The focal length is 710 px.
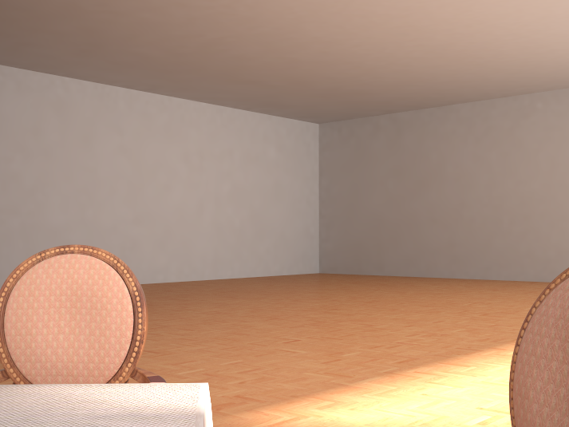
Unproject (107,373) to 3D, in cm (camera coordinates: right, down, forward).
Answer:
(-44, 40, 172)

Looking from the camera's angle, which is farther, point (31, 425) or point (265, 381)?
point (265, 381)

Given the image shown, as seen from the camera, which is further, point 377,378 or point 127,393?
point 377,378

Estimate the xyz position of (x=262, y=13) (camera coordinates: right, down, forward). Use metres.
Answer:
(-0.31, -2.71, 9.81)

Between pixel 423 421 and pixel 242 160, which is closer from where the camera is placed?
pixel 423 421

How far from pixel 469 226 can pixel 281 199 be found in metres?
4.63

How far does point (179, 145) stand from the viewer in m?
15.4

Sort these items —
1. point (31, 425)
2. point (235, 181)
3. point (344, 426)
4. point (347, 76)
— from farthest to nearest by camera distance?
point (235, 181) → point (347, 76) → point (344, 426) → point (31, 425)

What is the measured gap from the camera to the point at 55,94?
13.1 m

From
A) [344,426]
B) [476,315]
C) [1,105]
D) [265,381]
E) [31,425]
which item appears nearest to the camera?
[31,425]

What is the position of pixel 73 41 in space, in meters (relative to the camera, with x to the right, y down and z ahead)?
(-3.27, -2.66, 10.98)

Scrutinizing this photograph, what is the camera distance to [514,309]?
30.9 feet

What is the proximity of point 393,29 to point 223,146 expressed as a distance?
6645 millimetres

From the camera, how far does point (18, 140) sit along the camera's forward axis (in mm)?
12524

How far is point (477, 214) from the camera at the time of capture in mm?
16212

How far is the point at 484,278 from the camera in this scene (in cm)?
1606

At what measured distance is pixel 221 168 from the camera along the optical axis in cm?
1639

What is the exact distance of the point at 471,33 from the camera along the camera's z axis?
10969 millimetres

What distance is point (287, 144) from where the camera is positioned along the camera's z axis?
18212mm

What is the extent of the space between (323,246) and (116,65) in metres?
8.42

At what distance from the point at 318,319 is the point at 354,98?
856cm

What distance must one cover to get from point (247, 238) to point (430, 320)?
925cm

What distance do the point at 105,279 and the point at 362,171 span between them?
1672cm
